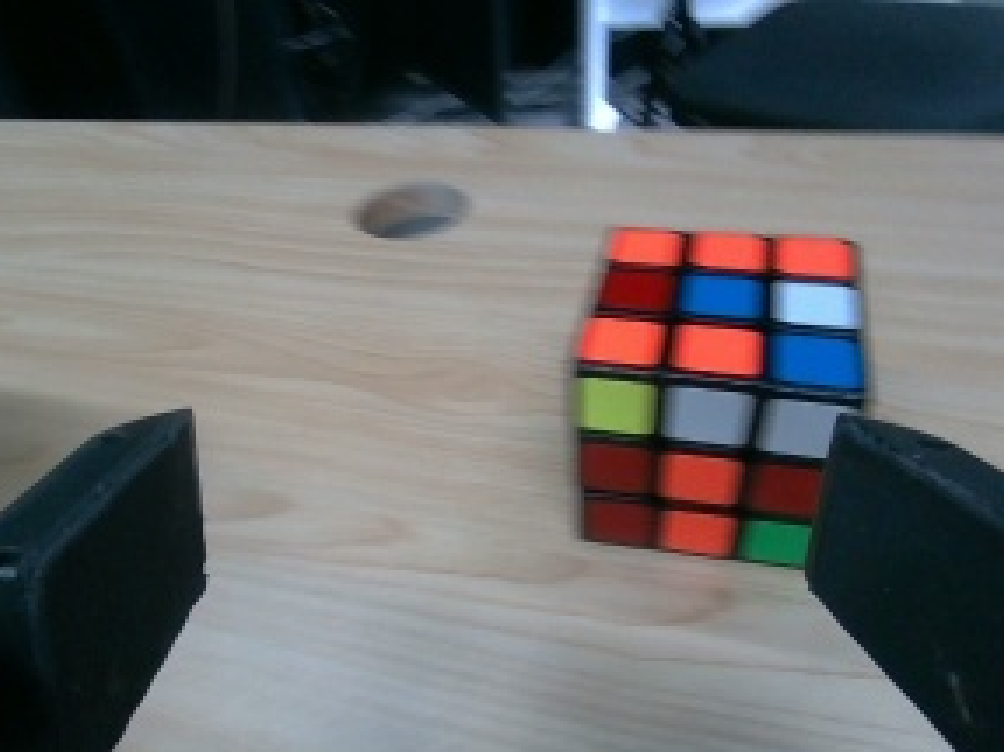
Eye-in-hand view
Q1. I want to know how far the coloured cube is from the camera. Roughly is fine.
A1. 150 mm

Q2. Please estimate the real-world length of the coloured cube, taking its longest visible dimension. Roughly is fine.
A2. 76 mm

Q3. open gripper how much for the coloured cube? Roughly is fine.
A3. 54 mm

